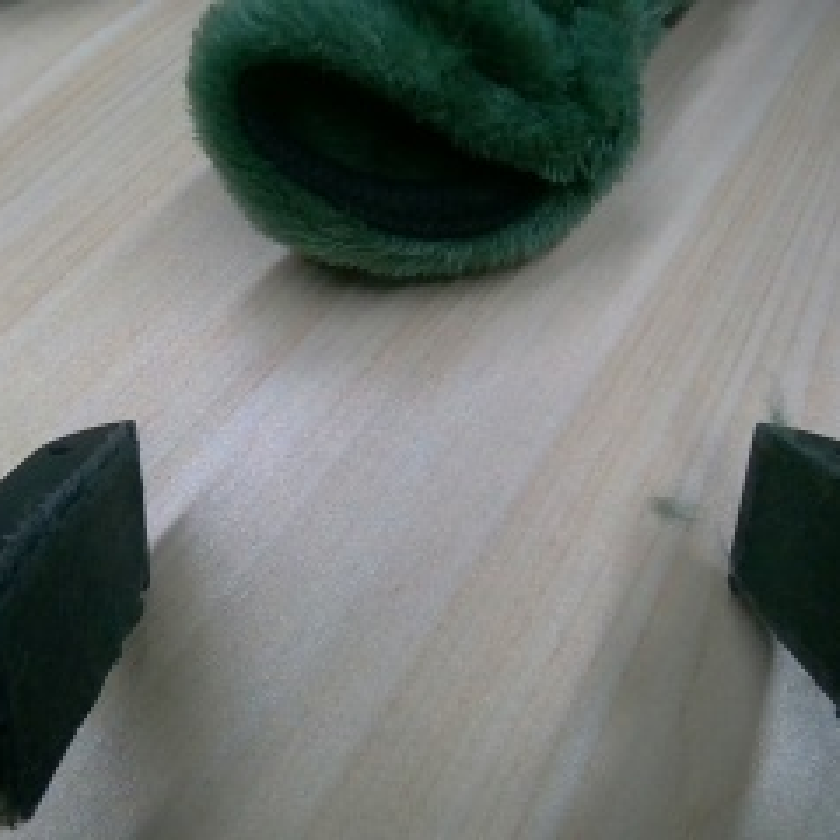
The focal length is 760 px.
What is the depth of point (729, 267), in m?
0.129
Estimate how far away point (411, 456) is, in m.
0.112
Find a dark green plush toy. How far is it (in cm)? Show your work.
Location: (418, 127)
Edge pixels: (204, 140), (635, 140)
Span in the image = 635 - 204 = 431 px
Physical span ≈ 6.5 cm
Distance from the camera = focal length · physical span / span in the image = 760 · 6.5 / 431 = 11.5 cm
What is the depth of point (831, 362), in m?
0.120
